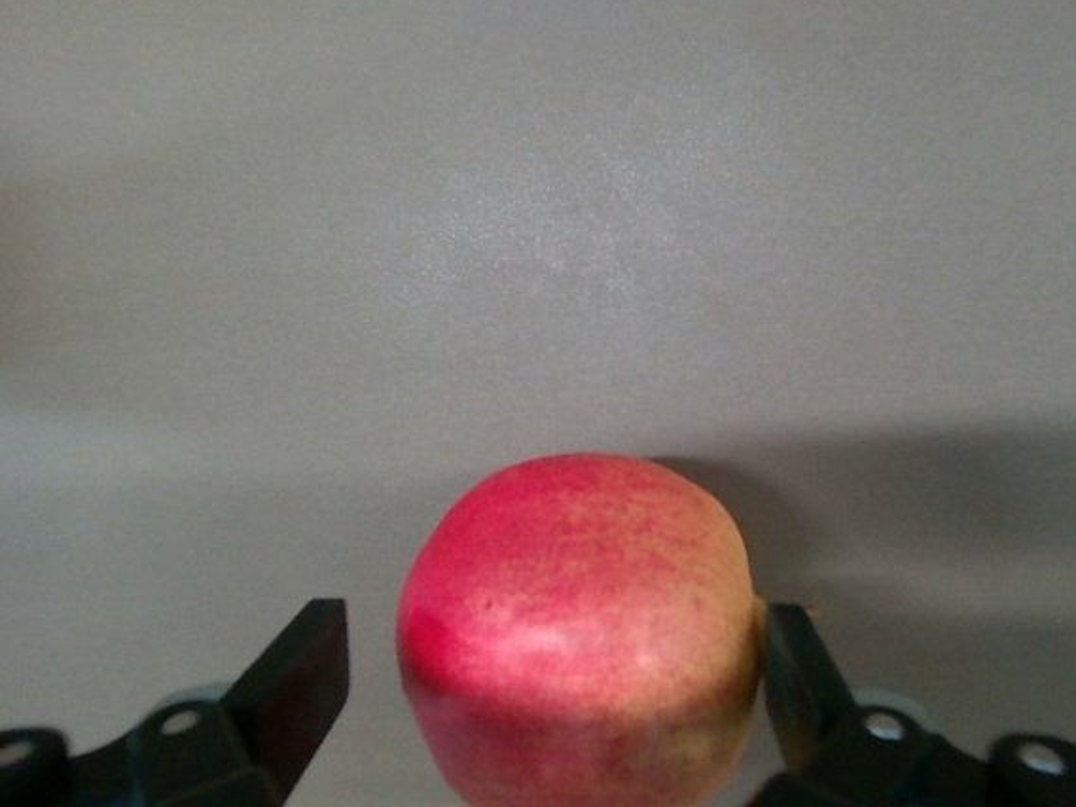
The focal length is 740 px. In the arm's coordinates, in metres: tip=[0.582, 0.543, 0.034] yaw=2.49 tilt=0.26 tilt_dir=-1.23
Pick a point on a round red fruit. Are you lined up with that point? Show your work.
Round red fruit: pixel (578, 626)
Spot straight below the gripper: (562, 622)
Offset right in the picture ≈ 0.014 m
Offset up in the picture ≈ 0.012 m
Picture right, in the arm's axes = (cos(yaw), sin(yaw)) = (cos(2.49), sin(2.49)) = (-0.795, 0.606)
Picture up, in the arm's axes = (-sin(yaw), cos(yaw)) = (-0.606, -0.795)
Move = offset right × picture right + offset up × picture up = 0.014 × (-0.795, 0.606) + 0.012 × (-0.606, -0.795) = (-0.018, -0.001) m
Goal = tip + move = (0.582, 0.543) + (-0.018, -0.001) = (0.564, 0.542) m
Length of the move = √((-0.018)² + (-0.001)²) = 0.018 m
Lined up (within 0.02 m)? 0.018 < 0.02, so yes
